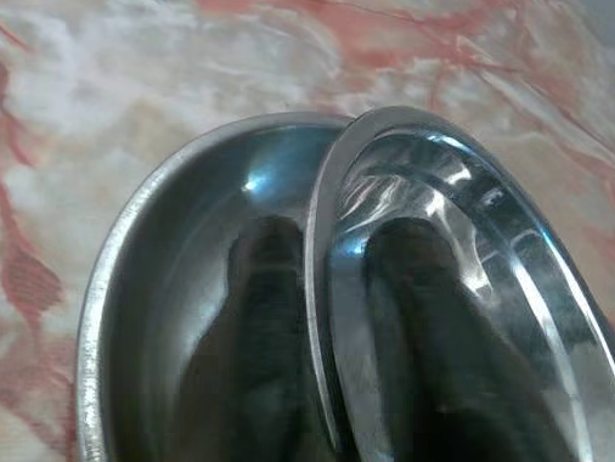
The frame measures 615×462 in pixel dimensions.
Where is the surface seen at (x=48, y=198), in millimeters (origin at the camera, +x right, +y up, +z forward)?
(-85, 11, 159)

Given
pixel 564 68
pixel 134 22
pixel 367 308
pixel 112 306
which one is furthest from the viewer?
pixel 564 68

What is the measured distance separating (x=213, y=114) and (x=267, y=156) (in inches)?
1.76

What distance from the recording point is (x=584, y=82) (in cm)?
43.4

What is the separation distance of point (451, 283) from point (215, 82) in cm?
17.8

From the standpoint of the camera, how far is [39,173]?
0.533ft

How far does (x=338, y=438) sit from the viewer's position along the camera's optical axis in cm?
7.1

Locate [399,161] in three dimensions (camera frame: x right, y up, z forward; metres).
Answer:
(0.028, 0.021, 0.149)

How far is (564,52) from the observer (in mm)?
455

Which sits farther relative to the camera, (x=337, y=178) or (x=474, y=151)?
(x=474, y=151)

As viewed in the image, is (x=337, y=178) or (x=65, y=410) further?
(x=65, y=410)

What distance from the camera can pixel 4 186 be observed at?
15.5cm

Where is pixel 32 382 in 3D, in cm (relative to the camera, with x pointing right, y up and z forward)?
(-7.2, -4.0, 12.9)

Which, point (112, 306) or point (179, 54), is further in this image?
point (179, 54)

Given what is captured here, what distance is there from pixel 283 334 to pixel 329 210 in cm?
3.9

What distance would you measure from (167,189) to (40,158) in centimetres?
4.9

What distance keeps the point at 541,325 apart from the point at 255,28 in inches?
7.85

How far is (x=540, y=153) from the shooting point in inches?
12.69

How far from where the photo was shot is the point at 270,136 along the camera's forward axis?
0.185 metres

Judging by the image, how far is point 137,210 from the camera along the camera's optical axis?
0.146 meters

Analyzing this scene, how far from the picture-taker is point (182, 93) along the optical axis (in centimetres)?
21.1

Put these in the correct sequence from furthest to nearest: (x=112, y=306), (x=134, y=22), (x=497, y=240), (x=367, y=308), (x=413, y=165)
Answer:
1. (x=134, y=22)
2. (x=497, y=240)
3. (x=413, y=165)
4. (x=112, y=306)
5. (x=367, y=308)

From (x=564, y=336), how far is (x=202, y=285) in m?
0.134
